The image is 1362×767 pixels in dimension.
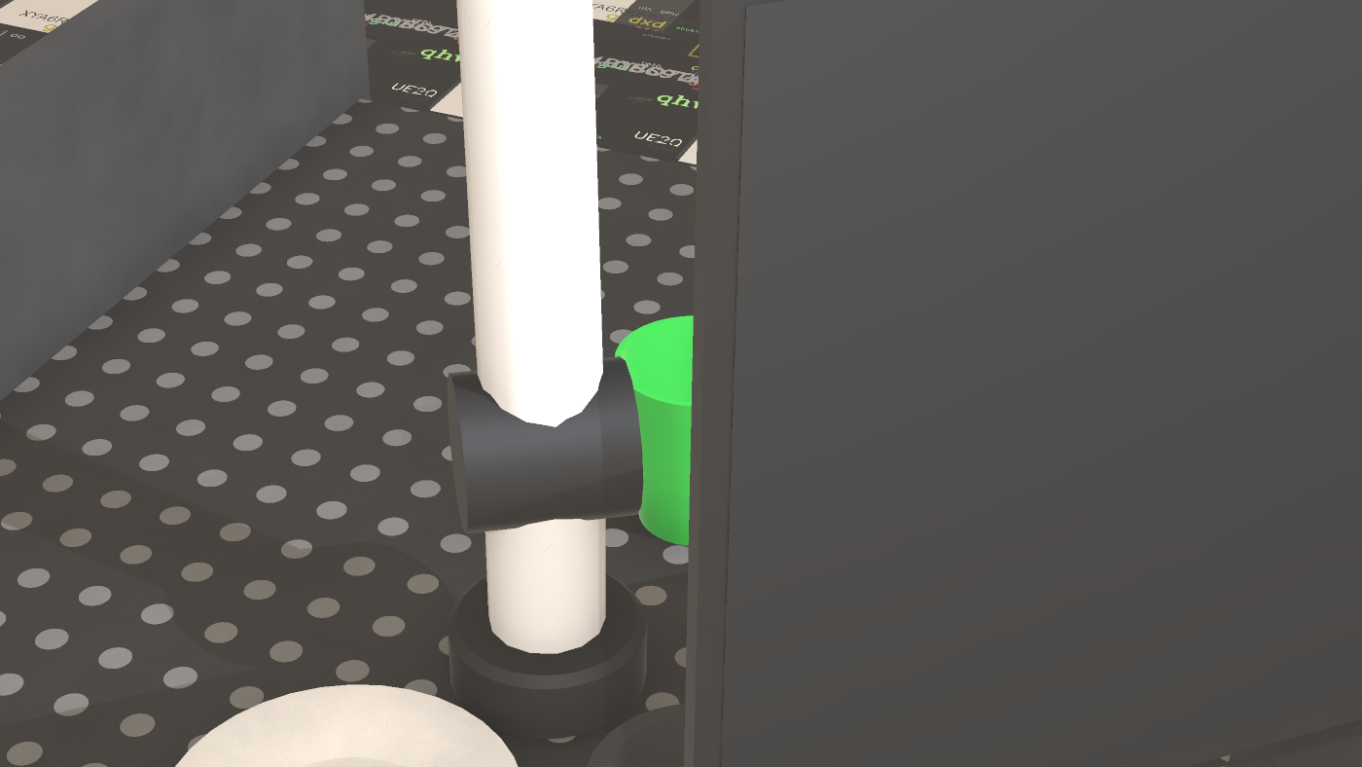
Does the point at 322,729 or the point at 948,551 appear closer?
the point at 948,551

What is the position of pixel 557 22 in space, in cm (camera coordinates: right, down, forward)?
(-4.5, -13.1, 82.6)

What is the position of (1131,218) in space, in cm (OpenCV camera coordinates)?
(12.8, -4.7, 64.6)

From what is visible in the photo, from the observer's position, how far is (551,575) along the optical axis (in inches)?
36.66

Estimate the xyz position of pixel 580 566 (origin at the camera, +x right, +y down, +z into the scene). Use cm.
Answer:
(-4.1, 7.5, 93.4)

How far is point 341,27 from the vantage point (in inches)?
55.90

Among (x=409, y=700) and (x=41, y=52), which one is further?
(x=41, y=52)

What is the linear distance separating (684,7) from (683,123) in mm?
416

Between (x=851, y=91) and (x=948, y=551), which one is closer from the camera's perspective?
(x=851, y=91)

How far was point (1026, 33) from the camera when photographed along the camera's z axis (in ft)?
1.966

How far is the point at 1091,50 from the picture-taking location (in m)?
0.610

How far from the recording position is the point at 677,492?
3.456 feet

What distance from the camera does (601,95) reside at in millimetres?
3432

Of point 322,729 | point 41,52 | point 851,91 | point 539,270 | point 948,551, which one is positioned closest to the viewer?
point 851,91

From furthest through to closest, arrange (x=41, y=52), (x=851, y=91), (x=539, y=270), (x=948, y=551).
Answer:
(x=41, y=52)
(x=539, y=270)
(x=948, y=551)
(x=851, y=91)

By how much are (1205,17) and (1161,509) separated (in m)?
0.169

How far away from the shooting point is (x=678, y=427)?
1.027 meters

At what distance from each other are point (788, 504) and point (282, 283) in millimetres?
670

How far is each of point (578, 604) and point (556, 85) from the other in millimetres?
229

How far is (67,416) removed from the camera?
1.157 meters

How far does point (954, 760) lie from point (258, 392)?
54.7 cm

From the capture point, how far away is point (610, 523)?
108.9 cm

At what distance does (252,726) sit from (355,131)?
1.860 feet
